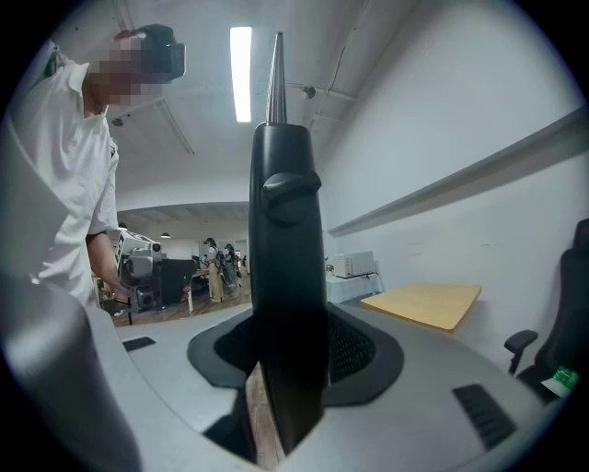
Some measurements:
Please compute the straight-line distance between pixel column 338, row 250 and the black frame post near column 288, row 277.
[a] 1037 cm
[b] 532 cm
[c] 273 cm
[c]

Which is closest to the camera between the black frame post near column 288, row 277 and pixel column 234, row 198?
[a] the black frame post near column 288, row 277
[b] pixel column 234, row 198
[a]

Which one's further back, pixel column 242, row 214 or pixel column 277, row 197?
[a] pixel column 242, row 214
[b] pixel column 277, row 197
[a]

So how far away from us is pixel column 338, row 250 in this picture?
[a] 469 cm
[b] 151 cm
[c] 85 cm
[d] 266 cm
[d]

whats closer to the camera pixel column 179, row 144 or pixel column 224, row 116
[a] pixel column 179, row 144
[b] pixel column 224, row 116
[b]

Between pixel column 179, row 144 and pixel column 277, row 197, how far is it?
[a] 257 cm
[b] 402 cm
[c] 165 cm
[b]

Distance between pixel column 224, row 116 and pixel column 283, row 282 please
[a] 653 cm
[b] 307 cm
[b]

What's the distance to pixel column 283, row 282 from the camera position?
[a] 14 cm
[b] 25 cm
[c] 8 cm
[c]

